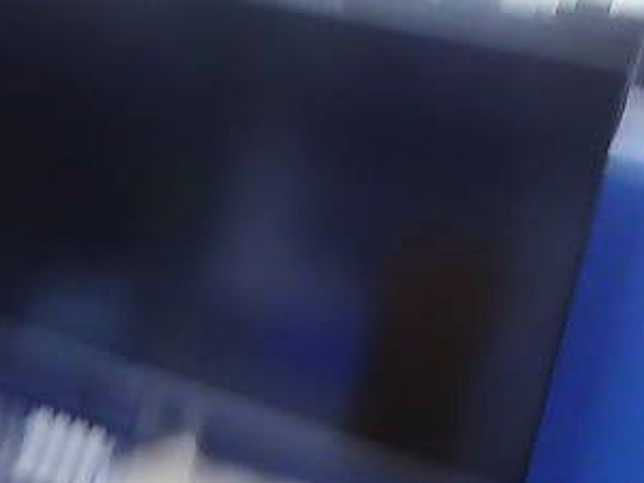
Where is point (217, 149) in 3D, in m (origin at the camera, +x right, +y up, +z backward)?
(-0.075, 0.066, -0.696)

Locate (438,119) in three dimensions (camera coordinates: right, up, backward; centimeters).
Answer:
(7.7, 8.0, -64.0)

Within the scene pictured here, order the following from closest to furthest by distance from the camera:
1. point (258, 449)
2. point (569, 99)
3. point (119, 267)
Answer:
point (569, 99) → point (119, 267) → point (258, 449)

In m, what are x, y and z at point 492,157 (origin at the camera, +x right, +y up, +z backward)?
(0.111, 0.055, -0.636)

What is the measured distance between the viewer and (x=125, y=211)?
73.5 cm

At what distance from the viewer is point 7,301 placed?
31.33 inches

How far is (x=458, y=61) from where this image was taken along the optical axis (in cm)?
62.5

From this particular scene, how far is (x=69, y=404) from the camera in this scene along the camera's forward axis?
0.973 metres

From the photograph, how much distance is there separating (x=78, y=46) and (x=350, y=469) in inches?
14.66

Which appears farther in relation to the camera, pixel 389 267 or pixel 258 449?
pixel 258 449

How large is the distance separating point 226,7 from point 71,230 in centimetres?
22.1

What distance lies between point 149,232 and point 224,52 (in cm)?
15.3

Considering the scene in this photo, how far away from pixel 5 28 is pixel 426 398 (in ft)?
1.361

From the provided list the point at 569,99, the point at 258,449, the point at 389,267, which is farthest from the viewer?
the point at 258,449

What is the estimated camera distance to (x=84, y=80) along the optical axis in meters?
0.715

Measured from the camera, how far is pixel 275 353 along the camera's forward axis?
0.729 meters

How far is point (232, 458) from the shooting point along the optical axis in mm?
912

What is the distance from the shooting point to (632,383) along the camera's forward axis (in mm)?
773

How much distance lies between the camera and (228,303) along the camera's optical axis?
730mm

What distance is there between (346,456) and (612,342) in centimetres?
22.3

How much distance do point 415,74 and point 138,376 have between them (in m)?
0.329

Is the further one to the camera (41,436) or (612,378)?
(41,436)

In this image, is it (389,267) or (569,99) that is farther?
(389,267)
